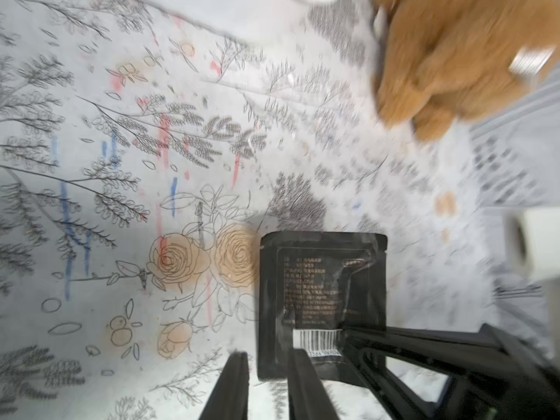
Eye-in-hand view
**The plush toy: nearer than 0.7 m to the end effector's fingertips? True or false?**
True

